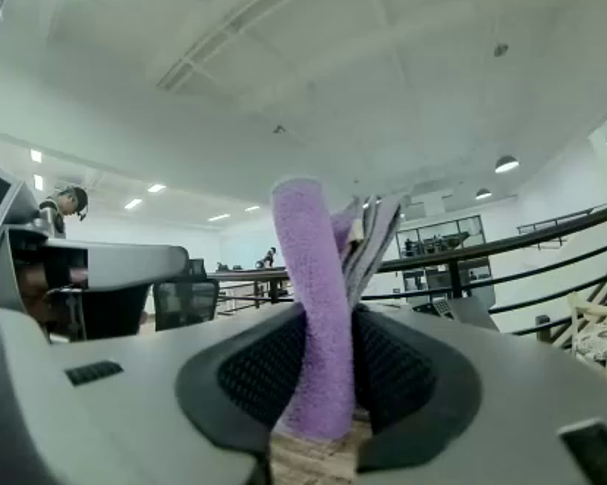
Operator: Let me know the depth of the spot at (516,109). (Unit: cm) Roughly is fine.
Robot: I'd say 266 centimetres.
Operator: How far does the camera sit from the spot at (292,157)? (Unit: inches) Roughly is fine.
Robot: About 172 inches from the camera.
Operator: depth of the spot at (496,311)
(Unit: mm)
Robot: Roughly 1053 millimetres from the viewpoint.
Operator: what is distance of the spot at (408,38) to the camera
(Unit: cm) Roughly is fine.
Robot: Somewhere near 182 centimetres.
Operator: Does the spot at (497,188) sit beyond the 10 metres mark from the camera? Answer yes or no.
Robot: No.
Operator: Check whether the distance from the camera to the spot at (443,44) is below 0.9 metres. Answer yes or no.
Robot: No.
